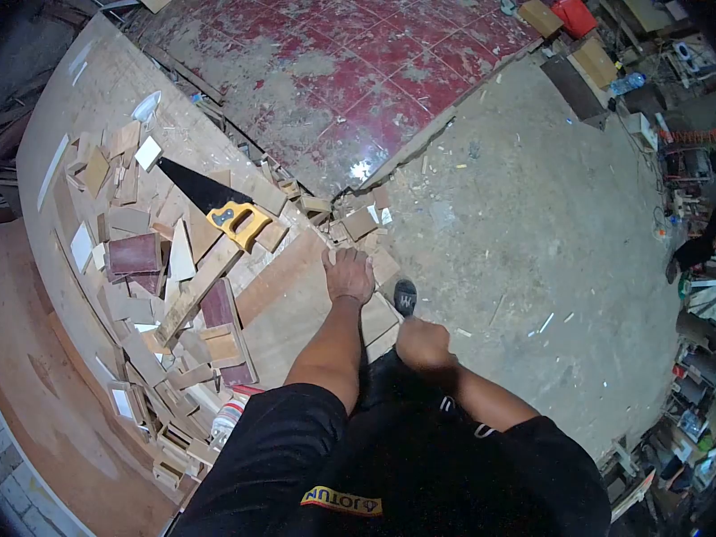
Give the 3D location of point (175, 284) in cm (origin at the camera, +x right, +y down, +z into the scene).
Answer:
(-49.1, 3.8, 62.2)

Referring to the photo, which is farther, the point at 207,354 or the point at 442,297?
the point at 442,297

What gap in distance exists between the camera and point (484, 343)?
1.45m

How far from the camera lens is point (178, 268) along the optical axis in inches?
24.27

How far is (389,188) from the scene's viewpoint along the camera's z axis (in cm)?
128.7

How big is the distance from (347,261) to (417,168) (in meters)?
0.89

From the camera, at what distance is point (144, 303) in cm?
65.5

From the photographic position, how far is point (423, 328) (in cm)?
45.3

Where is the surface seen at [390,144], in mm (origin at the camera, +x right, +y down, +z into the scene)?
(146, -558, 1143)

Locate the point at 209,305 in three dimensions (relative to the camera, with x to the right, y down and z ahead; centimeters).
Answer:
(-37.4, 9.1, 62.0)

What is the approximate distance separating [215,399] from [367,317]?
1.759ft

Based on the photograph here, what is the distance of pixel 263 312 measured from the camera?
2.097ft

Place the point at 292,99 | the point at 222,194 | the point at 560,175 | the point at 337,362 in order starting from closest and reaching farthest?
the point at 337,362 < the point at 222,194 < the point at 292,99 < the point at 560,175

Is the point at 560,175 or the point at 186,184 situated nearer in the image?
the point at 186,184

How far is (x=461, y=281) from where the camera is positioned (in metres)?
1.37

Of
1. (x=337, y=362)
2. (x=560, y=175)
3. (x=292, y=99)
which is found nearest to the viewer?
(x=337, y=362)

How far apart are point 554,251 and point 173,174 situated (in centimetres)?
183.3

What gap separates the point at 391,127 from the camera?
112.0 cm

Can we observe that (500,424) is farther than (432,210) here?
No

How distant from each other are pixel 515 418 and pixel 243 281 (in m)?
0.66

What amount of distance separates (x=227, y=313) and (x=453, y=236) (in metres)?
1.11

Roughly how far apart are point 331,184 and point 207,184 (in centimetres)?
66.2

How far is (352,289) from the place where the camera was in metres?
0.58
